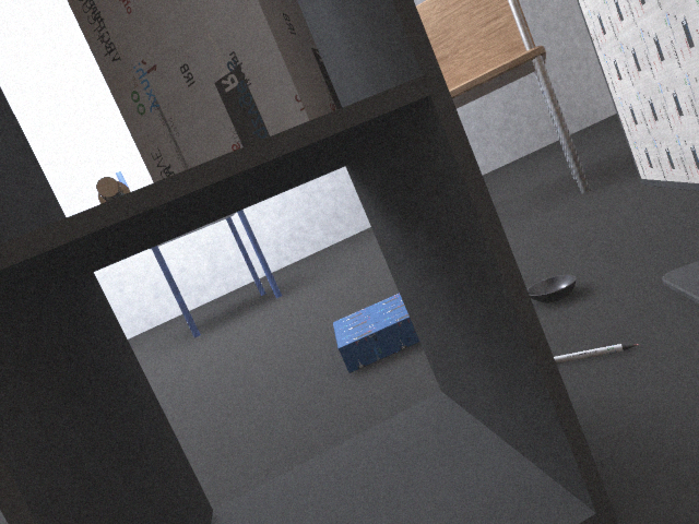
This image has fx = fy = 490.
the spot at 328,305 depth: 58 inches.
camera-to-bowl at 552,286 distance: 30 inches.
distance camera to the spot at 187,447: 31 inches.
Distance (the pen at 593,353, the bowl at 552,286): 10 inches.
